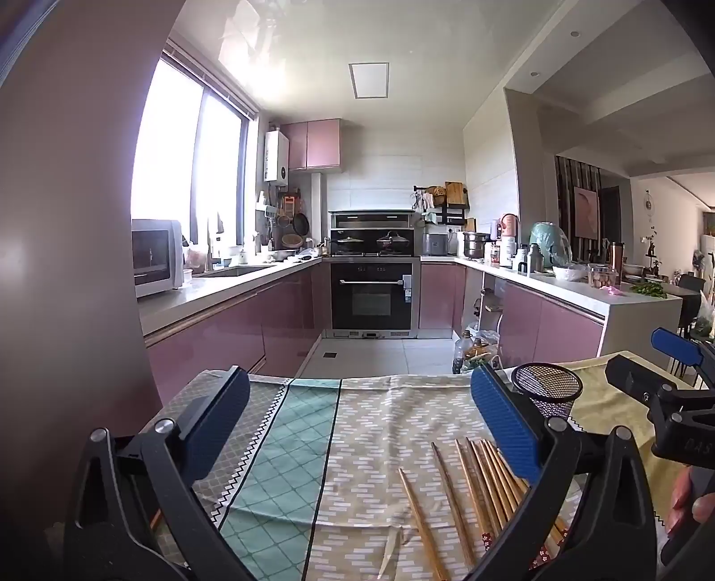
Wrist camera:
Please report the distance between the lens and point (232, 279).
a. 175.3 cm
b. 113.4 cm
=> b.
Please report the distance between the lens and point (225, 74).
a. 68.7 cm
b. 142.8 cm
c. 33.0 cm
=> b.
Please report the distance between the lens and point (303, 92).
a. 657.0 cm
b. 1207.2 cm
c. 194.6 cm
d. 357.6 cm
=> c.
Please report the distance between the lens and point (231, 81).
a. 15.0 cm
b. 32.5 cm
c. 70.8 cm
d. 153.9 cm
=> d.
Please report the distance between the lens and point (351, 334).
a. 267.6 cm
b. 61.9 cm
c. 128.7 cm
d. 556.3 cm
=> a.
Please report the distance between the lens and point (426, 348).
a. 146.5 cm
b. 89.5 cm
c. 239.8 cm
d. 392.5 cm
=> c.
